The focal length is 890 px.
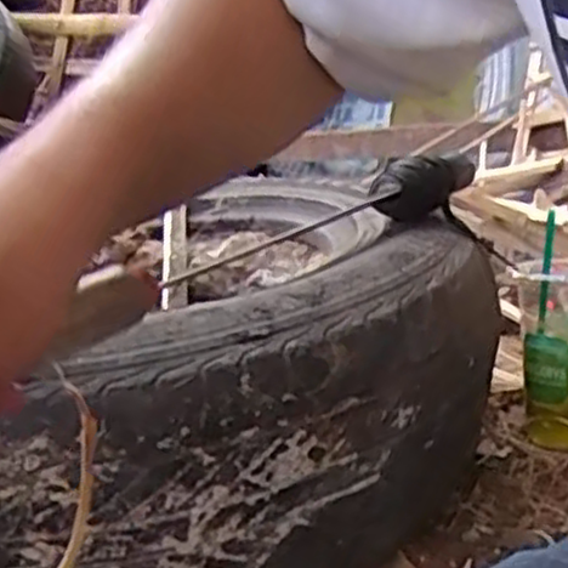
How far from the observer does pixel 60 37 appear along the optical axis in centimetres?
262.3

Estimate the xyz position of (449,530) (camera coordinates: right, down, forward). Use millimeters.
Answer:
(123, 183, 646)

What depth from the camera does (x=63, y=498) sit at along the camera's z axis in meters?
0.452

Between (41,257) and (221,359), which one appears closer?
(41,257)

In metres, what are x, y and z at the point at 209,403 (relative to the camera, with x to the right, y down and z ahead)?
(-0.039, 0.062, 0.460)

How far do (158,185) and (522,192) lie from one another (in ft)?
3.035

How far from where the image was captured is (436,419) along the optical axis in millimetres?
546

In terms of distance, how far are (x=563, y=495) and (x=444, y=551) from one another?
0.403 feet

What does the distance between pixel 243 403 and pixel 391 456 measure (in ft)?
0.357

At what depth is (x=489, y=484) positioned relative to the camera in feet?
2.274

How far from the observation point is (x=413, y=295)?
1.791 feet

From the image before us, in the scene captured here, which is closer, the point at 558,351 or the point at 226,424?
the point at 226,424

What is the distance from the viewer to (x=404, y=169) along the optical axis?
67.1 centimetres

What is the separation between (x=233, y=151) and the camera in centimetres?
37.5

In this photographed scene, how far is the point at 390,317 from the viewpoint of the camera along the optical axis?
1.719ft

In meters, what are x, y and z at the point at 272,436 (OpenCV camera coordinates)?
(-0.006, 0.082, 0.472)

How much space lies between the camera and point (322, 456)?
0.488 metres

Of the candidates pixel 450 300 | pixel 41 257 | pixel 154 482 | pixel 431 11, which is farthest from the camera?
pixel 450 300

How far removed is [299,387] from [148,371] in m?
0.081

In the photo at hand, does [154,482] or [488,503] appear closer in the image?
[154,482]

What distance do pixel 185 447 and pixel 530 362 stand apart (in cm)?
40.3

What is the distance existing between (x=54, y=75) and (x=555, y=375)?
2178mm

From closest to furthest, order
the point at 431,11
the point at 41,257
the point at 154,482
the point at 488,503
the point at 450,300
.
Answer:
the point at 41,257 < the point at 431,11 < the point at 154,482 < the point at 450,300 < the point at 488,503
